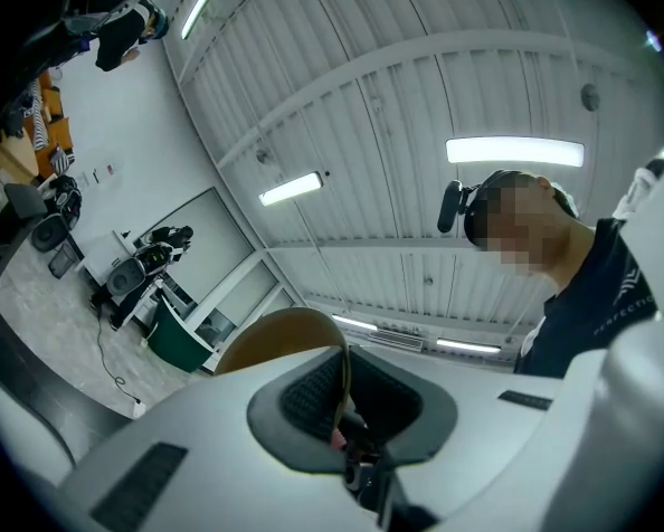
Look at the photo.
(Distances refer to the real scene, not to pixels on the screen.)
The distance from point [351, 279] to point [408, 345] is 211.2 centimetres.
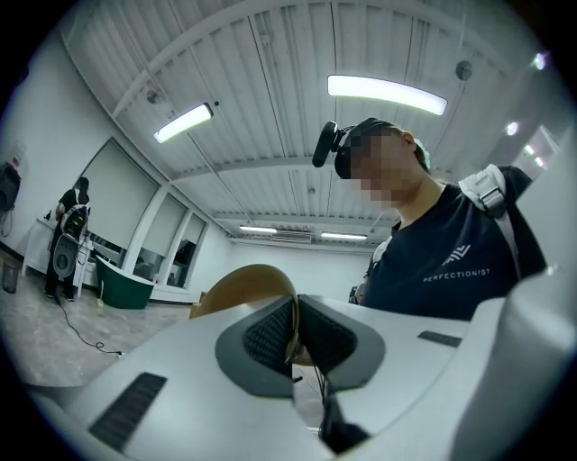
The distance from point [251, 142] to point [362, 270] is 474.7 centimetres.
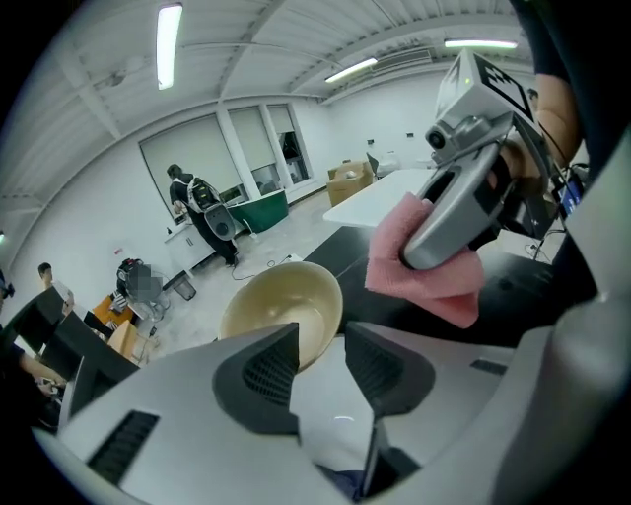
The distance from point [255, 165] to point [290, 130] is 141.8 centimetres.
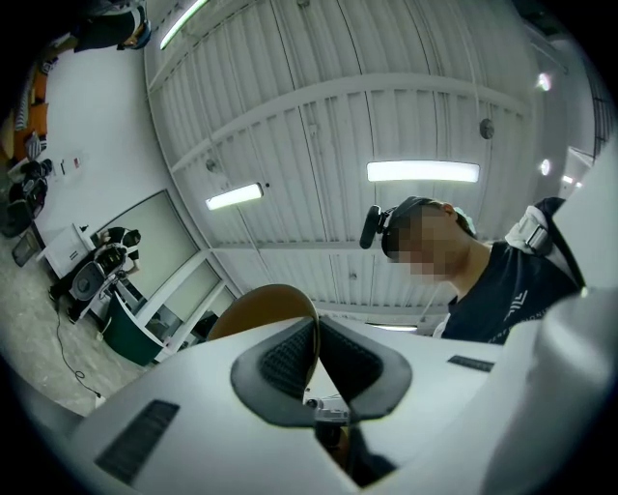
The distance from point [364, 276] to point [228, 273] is 334.2 centimetres.
